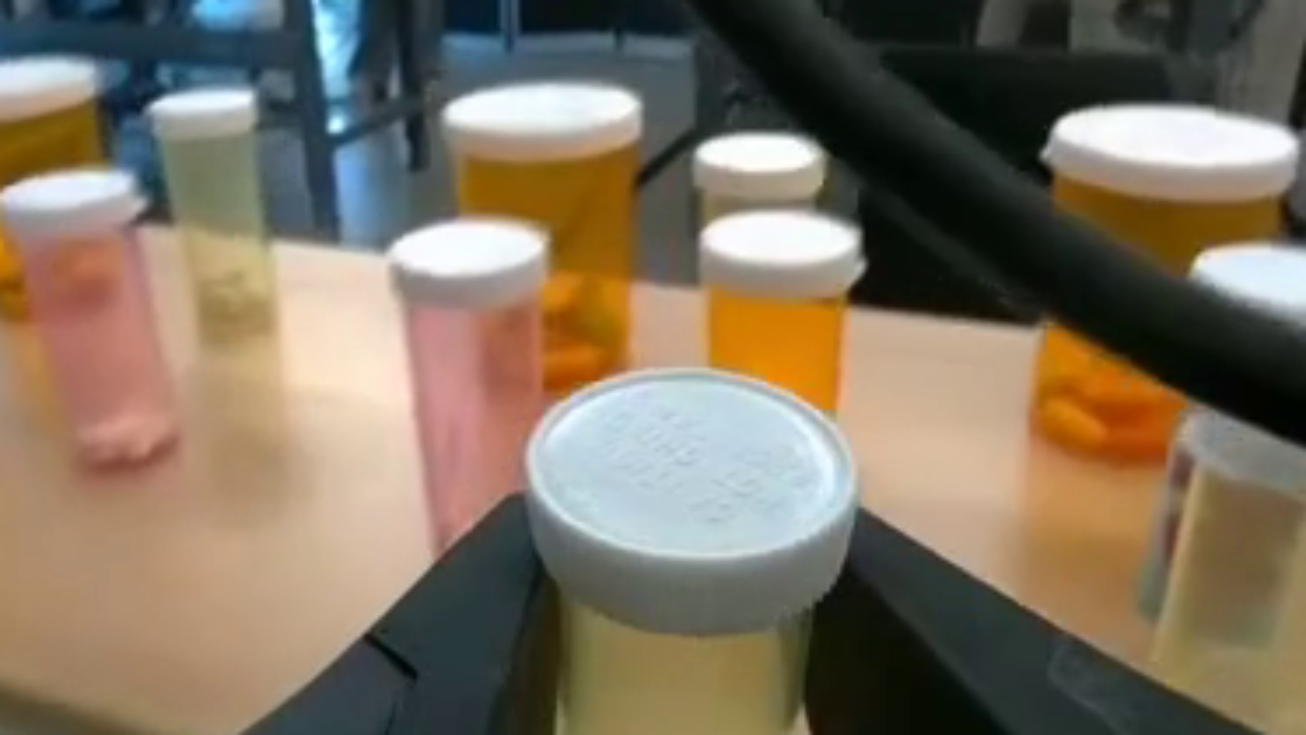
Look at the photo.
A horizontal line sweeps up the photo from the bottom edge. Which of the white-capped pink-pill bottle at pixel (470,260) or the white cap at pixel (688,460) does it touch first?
the white cap

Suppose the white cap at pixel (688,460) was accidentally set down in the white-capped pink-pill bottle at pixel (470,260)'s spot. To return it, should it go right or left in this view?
right

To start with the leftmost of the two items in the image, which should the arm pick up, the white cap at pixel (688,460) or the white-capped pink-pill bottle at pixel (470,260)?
the white-capped pink-pill bottle

